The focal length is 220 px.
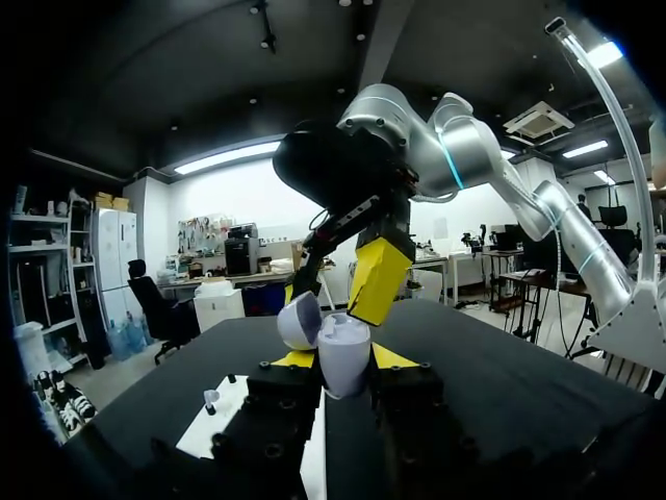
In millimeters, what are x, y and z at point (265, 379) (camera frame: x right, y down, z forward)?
(-33, 48, 76)

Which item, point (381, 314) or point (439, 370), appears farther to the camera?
point (439, 370)

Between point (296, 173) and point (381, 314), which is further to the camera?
point (296, 173)

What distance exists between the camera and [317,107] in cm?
258.8

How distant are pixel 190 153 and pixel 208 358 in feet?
12.383

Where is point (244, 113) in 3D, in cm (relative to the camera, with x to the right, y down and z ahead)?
(-151.0, -216.3, 237.2)

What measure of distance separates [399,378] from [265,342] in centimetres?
43.3

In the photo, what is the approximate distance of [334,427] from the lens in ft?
0.614

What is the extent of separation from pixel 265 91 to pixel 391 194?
10.534ft

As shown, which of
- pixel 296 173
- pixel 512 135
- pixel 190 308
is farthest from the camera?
pixel 512 135

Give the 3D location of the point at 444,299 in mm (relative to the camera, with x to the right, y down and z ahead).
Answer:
(1186, 454, 2495)

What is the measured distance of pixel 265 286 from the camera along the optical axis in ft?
8.719

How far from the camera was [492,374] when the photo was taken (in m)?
0.226

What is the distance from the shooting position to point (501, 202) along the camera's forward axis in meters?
3.285

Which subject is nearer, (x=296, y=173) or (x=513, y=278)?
(x=296, y=173)

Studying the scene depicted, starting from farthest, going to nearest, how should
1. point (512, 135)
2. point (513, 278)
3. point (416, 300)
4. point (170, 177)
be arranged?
point (170, 177)
point (512, 135)
point (513, 278)
point (416, 300)

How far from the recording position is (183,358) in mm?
329

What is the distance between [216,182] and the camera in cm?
294.7

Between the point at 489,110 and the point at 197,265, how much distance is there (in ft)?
17.870

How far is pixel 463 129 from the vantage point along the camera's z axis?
224 millimetres

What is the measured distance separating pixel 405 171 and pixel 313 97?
323.2cm

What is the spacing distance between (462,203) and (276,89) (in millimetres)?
3345

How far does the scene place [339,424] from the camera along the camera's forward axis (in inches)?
7.57
